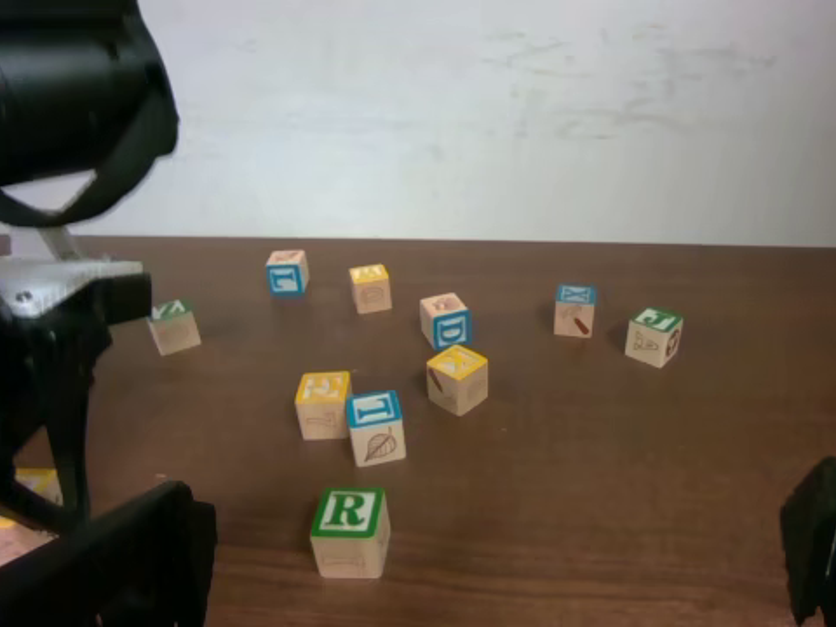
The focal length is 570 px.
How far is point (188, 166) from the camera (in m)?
0.607
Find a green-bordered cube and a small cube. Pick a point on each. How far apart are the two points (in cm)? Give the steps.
Green-bordered cube: pixel (171, 321), depth ≈ 43.4 cm
Small cube: pixel (655, 324), depth ≈ 41.3 cm
Gap across the image ≈ 36.6 cm
Depth gap = 43.4 − 41.3 = 2.1 cm
Straight-line distance = √(gap across the image² + depth gap²) = √(36.6² + 2.1²) = 36.7 cm
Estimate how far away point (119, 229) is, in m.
0.651
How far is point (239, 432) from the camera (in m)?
0.360
